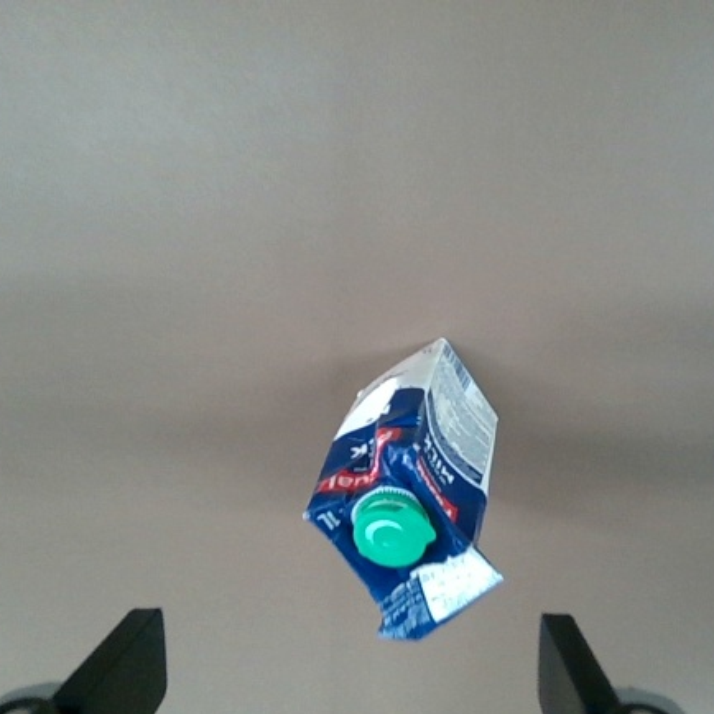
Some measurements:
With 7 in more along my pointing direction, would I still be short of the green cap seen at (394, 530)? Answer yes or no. no
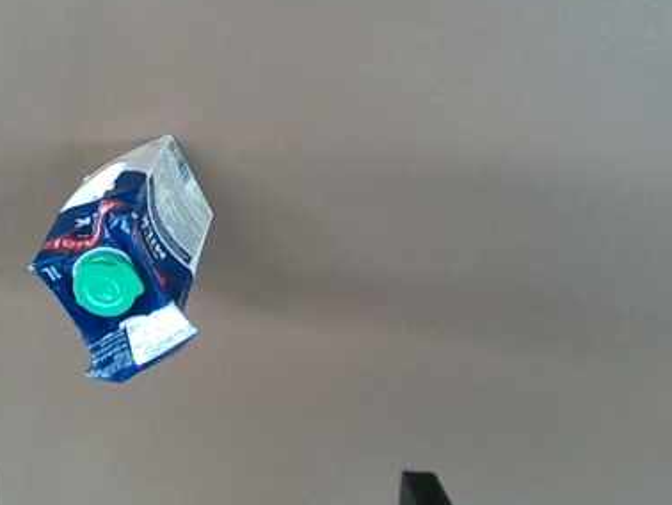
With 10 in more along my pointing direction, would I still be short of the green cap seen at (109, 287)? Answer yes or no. no
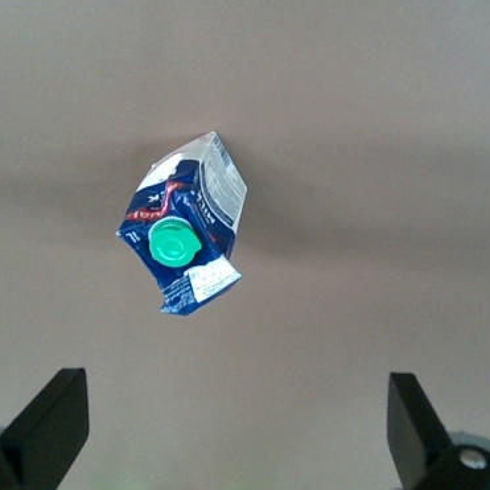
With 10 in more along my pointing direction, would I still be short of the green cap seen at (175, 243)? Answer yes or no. no
